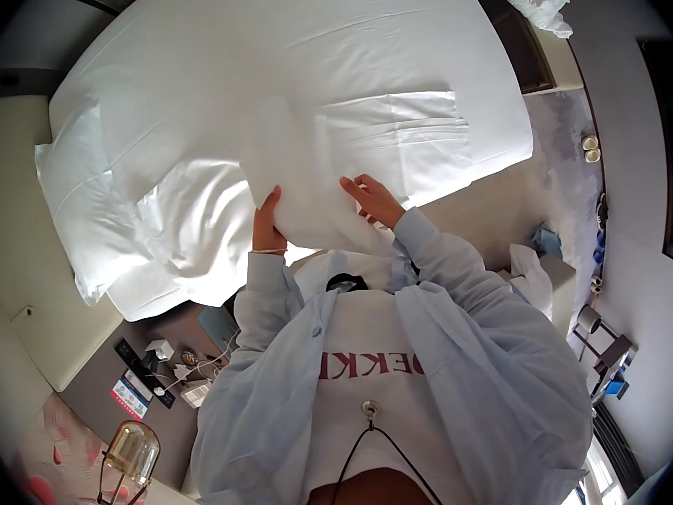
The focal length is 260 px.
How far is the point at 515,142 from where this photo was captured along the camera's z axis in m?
0.676

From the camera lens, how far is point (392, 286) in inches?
17.36

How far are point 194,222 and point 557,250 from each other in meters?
2.063

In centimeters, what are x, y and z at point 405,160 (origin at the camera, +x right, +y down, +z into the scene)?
(19.9, -26.2, 68.6)

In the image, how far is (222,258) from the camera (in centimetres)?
75.9

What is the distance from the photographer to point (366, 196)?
0.412 m

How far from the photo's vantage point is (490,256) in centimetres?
134.1

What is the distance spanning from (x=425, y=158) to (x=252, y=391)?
707mm

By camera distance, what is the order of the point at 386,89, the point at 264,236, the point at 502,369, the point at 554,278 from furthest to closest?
the point at 554,278 > the point at 386,89 > the point at 264,236 > the point at 502,369

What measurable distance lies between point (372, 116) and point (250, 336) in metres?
0.619

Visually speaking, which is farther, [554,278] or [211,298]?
[554,278]

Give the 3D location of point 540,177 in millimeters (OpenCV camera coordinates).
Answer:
(1339, -481, 1240)

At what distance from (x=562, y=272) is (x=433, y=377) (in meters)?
1.377

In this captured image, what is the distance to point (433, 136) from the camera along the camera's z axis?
663 millimetres

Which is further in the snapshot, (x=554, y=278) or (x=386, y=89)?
(x=554, y=278)

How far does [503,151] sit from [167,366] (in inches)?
67.69

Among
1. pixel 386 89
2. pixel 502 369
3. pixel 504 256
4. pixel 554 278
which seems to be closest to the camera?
pixel 502 369

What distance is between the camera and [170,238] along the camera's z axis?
74.3cm

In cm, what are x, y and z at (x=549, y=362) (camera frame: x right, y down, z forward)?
(19.5, 10.2, 15.9)

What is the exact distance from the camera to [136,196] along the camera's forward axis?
2.204ft

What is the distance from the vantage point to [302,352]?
0.801 ft

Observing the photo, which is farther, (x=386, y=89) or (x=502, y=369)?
(x=386, y=89)

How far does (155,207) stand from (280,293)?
63.7 centimetres
